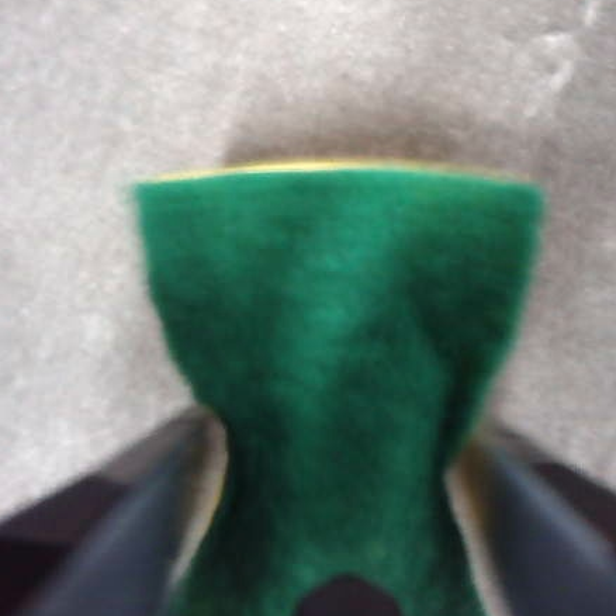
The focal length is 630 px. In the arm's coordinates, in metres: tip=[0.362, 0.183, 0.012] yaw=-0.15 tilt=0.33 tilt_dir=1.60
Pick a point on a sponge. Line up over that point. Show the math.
Sponge: at (336, 300)
Where the gripper would land: (336, 414)
Offset right in the image ≈ 0.001 m
Offset up in the image ≈ 0.026 m
Image right, in the arm's axes = (cos(yaw), sin(yaw)) = (cos(-0.15), sin(-0.15)) = (0.989, -0.149)
Image up, in the arm's axes = (-sin(yaw), cos(yaw)) = (0.149, 0.989)
Move = offset right * image right + offset up * image up = 0.001 * (0.989, -0.149) + 0.026 * (0.149, 0.989) = (0.005, 0.026) m
Goal = tip + move = (0.362, 0.183) + (0.005, 0.026) = (0.367, 0.209) m
Length of the move = sqrt(0.005^2 + 0.026^2) = 0.026 m
Lined up before the move (within 0.02 m)? 0.026 >= 0.02, so no
